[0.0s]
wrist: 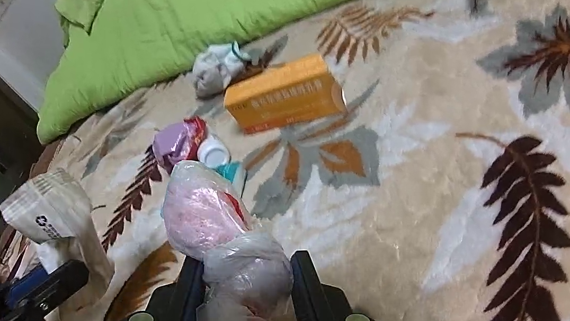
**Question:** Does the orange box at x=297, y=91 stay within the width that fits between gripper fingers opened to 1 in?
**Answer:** no

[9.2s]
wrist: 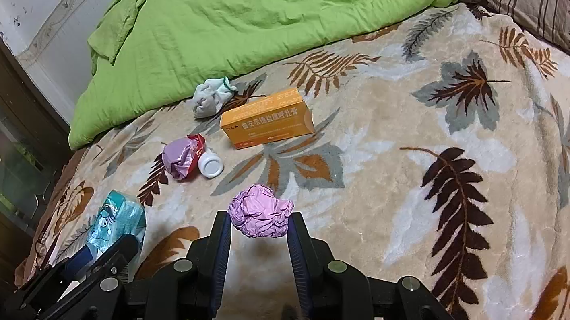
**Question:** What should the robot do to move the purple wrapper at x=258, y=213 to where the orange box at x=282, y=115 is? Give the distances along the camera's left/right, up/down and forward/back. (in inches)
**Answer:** 1.1 right / 2.9 up / 6.0 forward

